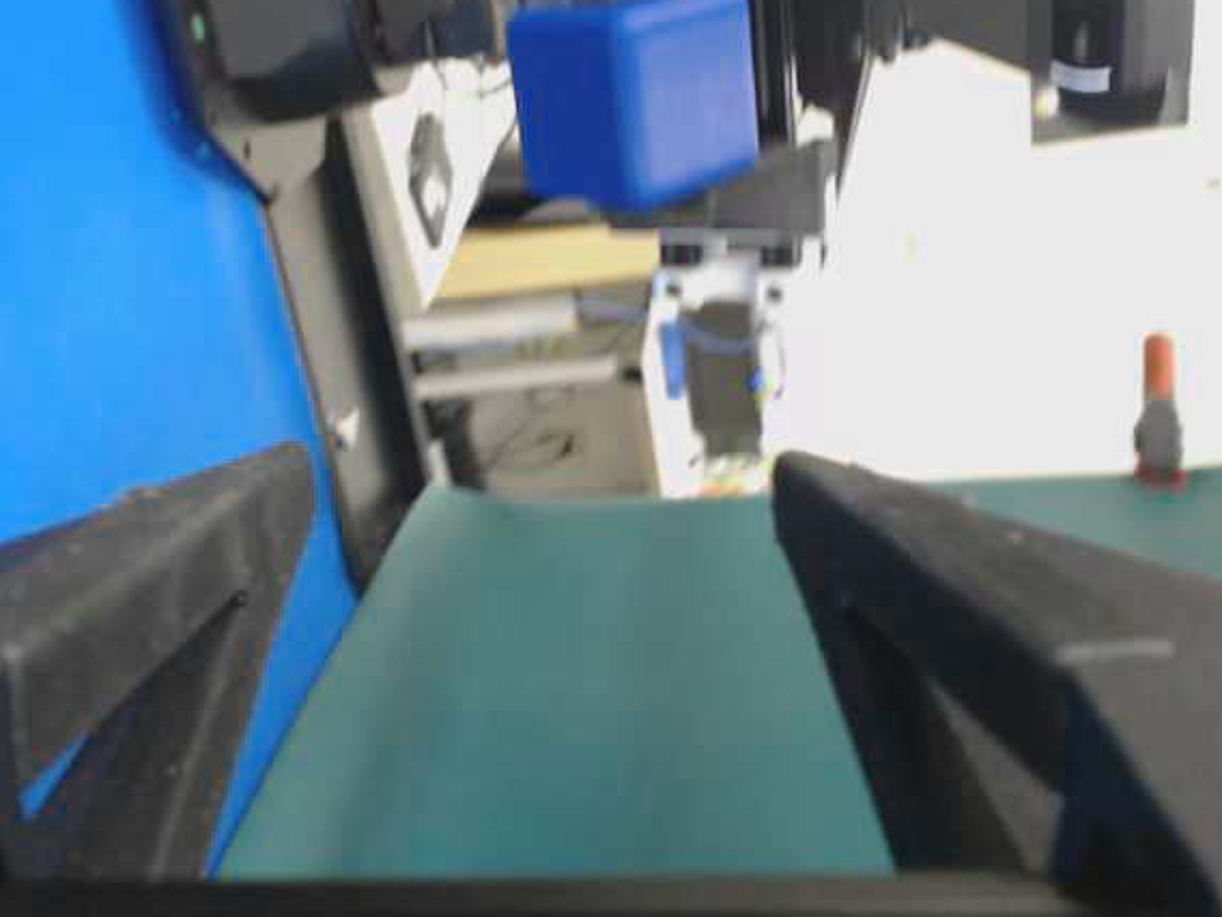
The real-world width of the blue block at (633, 87) is close to 2.0 inches.
Seen from the camera, the blue block at (633, 87) lies at a depth of 11.0 inches.
